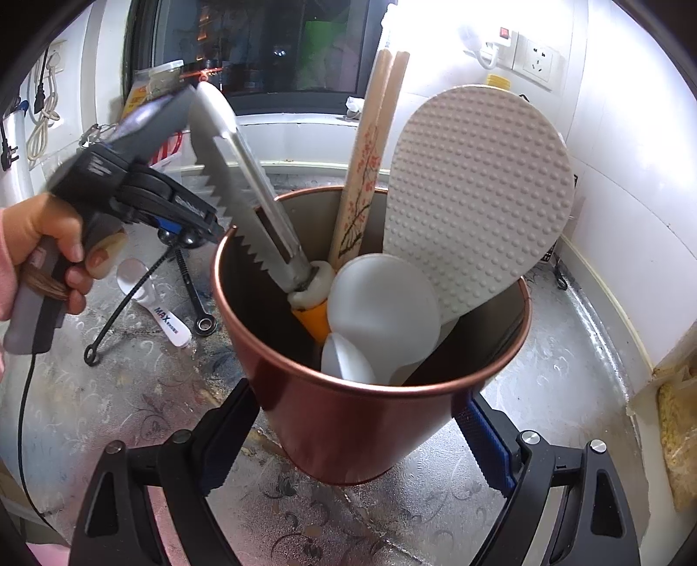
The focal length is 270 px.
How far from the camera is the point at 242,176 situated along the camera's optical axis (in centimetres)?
6.7

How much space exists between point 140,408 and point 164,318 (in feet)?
0.286

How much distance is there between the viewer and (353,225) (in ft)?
0.326

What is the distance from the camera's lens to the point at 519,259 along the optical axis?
67 millimetres

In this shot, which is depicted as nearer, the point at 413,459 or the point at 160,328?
the point at 413,459

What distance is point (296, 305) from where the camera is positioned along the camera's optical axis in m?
0.095

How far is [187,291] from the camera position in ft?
0.781

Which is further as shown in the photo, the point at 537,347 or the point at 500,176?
the point at 537,347

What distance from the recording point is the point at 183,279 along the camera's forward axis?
9.46 inches

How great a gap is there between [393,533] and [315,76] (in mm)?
637

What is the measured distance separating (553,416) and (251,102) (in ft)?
2.160

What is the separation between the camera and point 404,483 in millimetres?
144

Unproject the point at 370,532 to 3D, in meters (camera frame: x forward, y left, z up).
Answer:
(0.119, -0.010, -0.138)

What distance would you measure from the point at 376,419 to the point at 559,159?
0.269 ft

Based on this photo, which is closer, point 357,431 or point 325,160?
point 357,431

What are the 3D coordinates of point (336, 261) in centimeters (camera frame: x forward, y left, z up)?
(10.5, 0.7, 1.8)

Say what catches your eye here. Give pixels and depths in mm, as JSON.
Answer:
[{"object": "copper cup", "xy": [348, 417], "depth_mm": 55}]

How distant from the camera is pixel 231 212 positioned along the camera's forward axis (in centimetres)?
7.1
